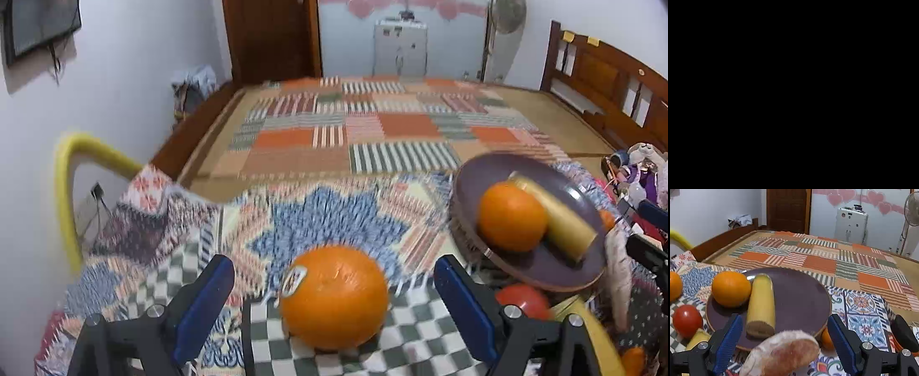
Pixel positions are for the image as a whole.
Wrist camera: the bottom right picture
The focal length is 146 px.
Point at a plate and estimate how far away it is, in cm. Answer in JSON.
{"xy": [800, 298], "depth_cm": 23.7}
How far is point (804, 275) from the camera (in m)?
0.28
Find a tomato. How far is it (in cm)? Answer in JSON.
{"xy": [688, 318], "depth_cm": 15.7}
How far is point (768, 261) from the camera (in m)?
0.80
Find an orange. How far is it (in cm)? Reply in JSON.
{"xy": [731, 289], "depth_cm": 19.4}
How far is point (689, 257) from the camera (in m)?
0.66
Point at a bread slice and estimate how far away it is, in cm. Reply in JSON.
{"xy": [776, 367], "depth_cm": 11.6}
